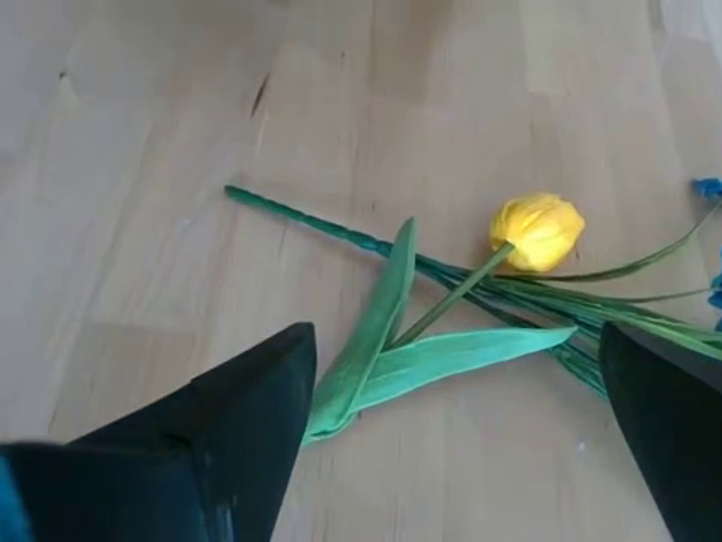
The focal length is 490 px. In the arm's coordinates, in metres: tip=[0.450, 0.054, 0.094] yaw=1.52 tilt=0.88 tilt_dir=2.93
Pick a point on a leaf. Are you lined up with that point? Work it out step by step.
Leaf: at (342, 383)
Spot straight below the gripper: (390, 428)
Offset right in the picture ≈ -0.021 m
Offset up in the picture ≈ 0.011 m
Picture right, in the arm's axes = (cos(yaw), sin(yaw)) = (cos(1.52), sin(1.52)) = (0.051, 0.999)
Picture up, in the arm's axes = (-sin(yaw), cos(yaw)) = (-0.999, 0.051)
Move = offset right × picture right + offset up × picture up = -0.021 × (0.051, 0.999) + 0.011 × (-0.999, 0.051) = (-0.012, -0.020) m
Target = tip + move = (0.450, 0.054) + (-0.012, -0.020) = (0.438, 0.034) m
Distance to move = √((-0.012)² + (-0.020)²) = 0.023 m
Lined up (within 0.02 m)? 0.023 ≥ 0.02, so no
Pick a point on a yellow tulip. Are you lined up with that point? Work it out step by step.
Yellow tulip: at (539, 223)
Spot straight below the gripper: (390, 428)
Offset right in the picture ≈ 0.056 m
Offset up in the picture ≈ 0.078 m
Picture right, in the arm's axes = (cos(yaw), sin(yaw)) = (cos(1.52), sin(1.52)) = (0.051, 0.999)
Picture up, in the arm's axes = (-sin(yaw), cos(yaw)) = (-0.999, 0.051)
Move = offset right × picture right + offset up × picture up = 0.056 × (0.051, 0.999) + 0.078 × (-0.999, 0.051) = (-0.075, 0.060) m
Target = tip + move = (0.450, 0.054) + (-0.075, 0.060) = (0.375, 0.114) m
Distance to move = √((-0.075)² + 0.060²) = 0.096 m
Lined up (within 0.02 m)? 0.096 ≥ 0.02, so no
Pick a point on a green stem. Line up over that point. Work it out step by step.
Green stem: at (439, 309)
Spot straight below the gripper: (390, 428)
Offset right in the picture ≈ 0.015 m
Offset up in the picture ≈ 0.041 m
Picture right, in the arm's axes = (cos(yaw), sin(yaw)) = (cos(1.52), sin(1.52)) = (0.051, 0.999)
Picture up, in the arm's axes = (-sin(yaw), cos(yaw)) = (-0.999, 0.051)
Move = offset right × picture right + offset up × picture up = 0.015 × (0.051, 0.999) + 0.041 × (-0.999, 0.051) = (-0.040, 0.017) m
Target = tip + move = (0.450, 0.054) + (-0.040, 0.017) = (0.410, 0.071) m
Distance to move = √((-0.040)² + 0.017²) = 0.043 m
Lined up before the move (within 0.02 m)? 0.043 ≥ 0.02, so no
